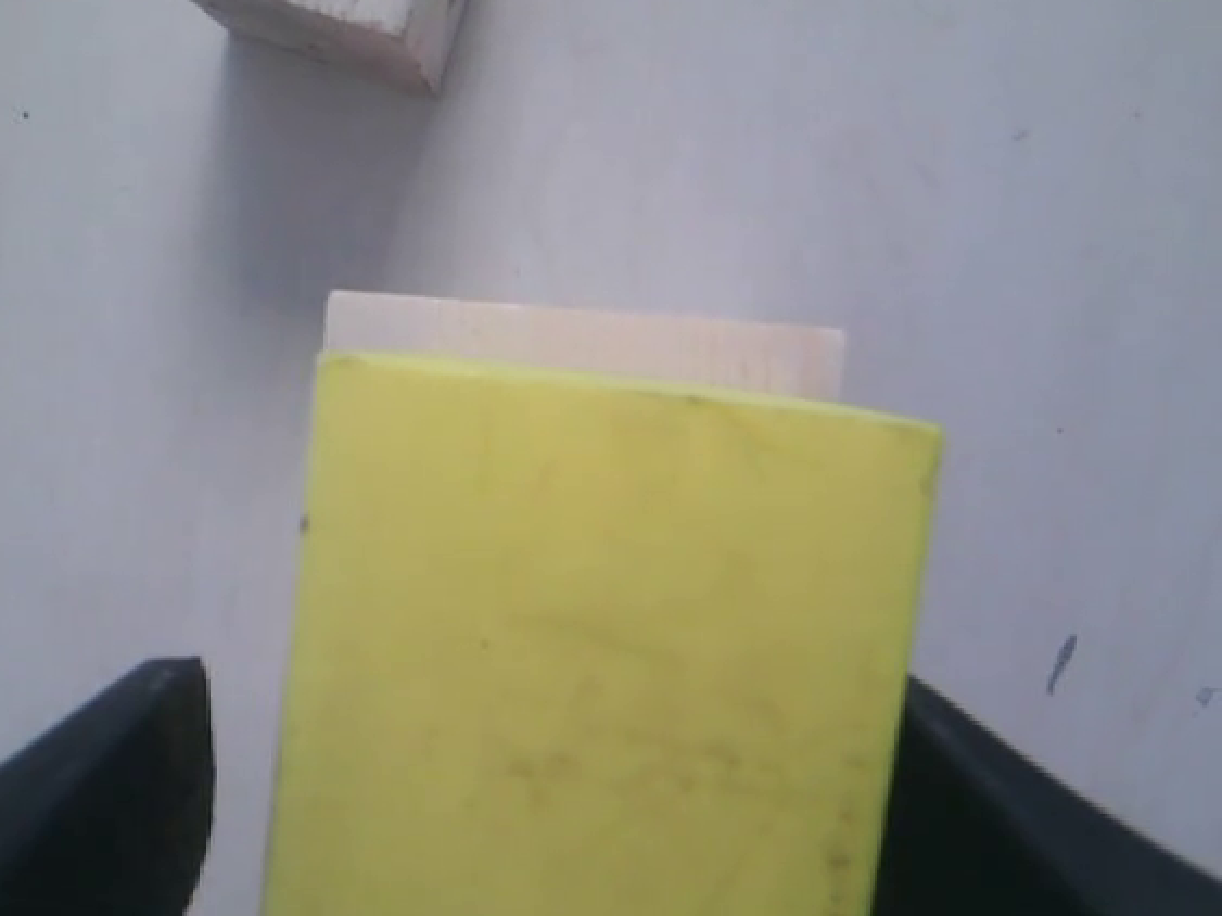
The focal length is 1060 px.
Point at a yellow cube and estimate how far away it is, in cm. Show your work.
Pixel: (595, 680)
Edges: (296, 608), (903, 689)
Apparent size = √((903 − 296)² + (689 − 608)²) = 612 px
Actual size ≈ 5.9 cm
Depth = focal length × actual size / apparent size = 1060 × 5.9 / 612 = 10.2 cm
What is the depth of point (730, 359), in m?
0.159
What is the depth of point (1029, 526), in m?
0.237
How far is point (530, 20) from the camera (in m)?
0.232
